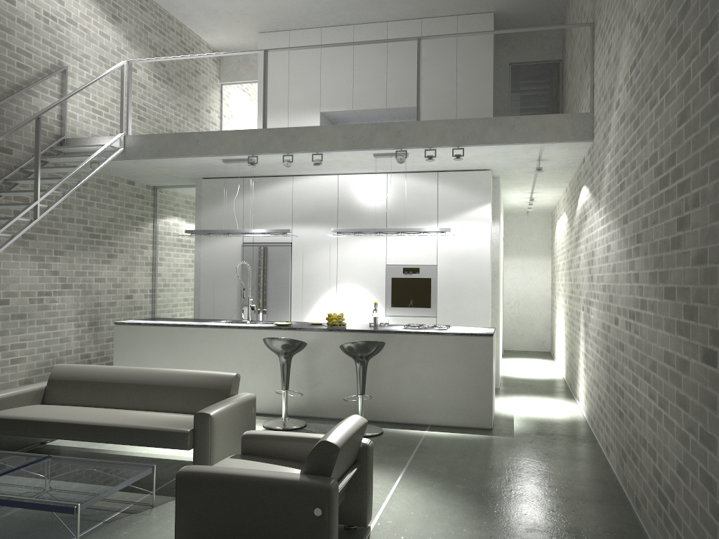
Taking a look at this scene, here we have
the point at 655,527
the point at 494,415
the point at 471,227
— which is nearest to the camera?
the point at 655,527

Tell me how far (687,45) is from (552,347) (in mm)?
10363

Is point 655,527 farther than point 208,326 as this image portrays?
No

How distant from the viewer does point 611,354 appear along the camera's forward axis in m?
5.26

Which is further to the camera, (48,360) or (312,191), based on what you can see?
(312,191)

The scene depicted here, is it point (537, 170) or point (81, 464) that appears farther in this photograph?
point (537, 170)

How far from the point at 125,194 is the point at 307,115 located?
352 centimetres

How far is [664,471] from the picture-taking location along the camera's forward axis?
11.1 ft

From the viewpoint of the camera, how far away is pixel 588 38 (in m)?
7.09

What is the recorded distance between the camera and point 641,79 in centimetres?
410

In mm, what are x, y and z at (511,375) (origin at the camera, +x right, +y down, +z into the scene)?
(2457, 1708, 10065)

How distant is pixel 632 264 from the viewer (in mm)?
4362

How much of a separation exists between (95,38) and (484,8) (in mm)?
6037

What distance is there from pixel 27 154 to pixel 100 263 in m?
1.90

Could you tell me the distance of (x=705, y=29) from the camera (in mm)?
2736

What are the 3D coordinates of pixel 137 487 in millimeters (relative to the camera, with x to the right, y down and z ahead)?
(-1597, 1571, 4488)

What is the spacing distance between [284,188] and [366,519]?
595 cm

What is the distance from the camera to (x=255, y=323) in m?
7.80

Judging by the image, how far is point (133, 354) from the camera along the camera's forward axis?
731 cm

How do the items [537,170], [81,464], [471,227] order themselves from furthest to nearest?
[471,227]
[537,170]
[81,464]

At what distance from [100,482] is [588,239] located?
5.43m

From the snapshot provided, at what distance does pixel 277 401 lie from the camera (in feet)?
22.6

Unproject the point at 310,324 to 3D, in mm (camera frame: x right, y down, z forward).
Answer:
(-574, 648, 7320)
